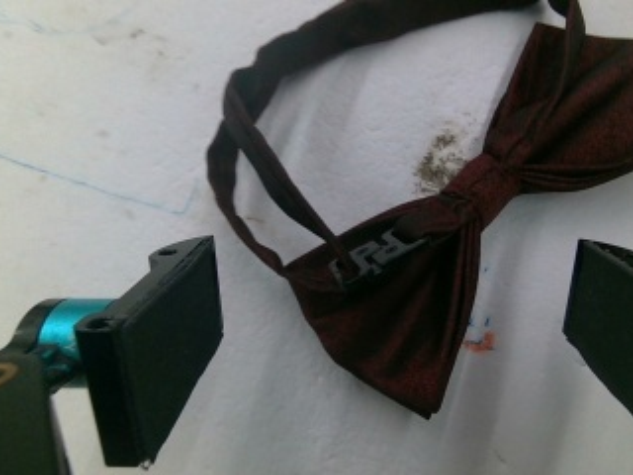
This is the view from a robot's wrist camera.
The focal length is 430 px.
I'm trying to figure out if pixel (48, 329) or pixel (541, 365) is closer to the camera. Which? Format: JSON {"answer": "pixel (48, 329)"}
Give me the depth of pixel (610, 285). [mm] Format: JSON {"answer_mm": 77}
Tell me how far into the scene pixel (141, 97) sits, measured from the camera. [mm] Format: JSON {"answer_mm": 165}
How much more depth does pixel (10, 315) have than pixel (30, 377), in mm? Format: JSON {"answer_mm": 97}
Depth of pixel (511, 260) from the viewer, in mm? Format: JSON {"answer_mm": 125}
